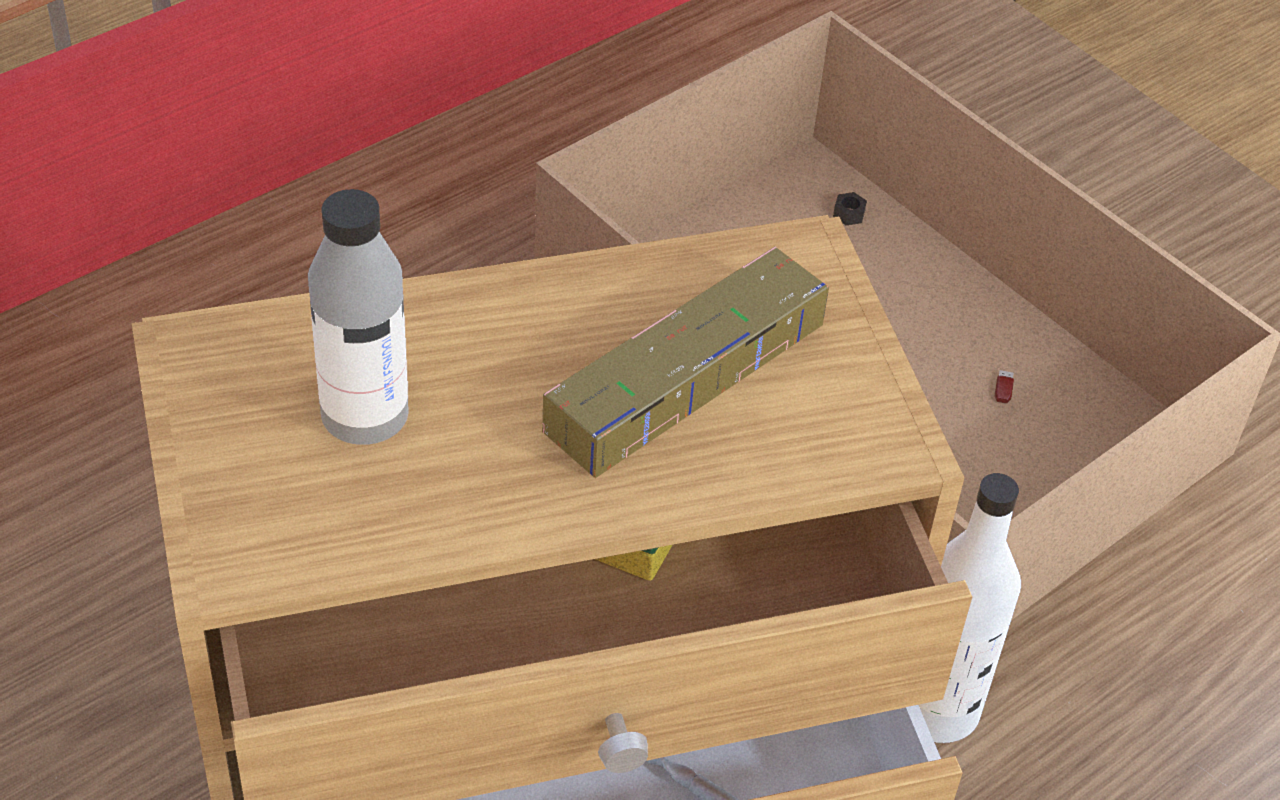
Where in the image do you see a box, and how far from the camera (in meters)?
(683, 361), 1.194 meters

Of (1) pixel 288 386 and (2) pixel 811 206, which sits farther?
(2) pixel 811 206

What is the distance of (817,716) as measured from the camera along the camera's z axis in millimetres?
1206

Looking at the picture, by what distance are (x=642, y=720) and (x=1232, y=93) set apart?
9.452 feet

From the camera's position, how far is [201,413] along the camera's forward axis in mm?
1194

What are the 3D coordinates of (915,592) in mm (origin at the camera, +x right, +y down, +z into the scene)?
(153, 107, 1153)

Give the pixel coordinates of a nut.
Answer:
(850, 203)

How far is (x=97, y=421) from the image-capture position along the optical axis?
6.526 ft

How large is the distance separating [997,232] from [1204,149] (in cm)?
35.0

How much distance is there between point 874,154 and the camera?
7.371 feet

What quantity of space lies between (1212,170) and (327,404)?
1434 mm

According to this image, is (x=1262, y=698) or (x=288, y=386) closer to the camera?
(x=288, y=386)

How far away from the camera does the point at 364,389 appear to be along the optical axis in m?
1.150

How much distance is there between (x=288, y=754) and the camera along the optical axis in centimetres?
109.0

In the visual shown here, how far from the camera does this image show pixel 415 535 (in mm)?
1143

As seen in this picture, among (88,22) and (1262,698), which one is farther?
(88,22)

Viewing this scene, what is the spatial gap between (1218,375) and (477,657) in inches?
35.72

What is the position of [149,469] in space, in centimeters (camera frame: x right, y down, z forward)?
(-46.2, 6.5, 195.3)

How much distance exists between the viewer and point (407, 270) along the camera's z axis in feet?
7.047
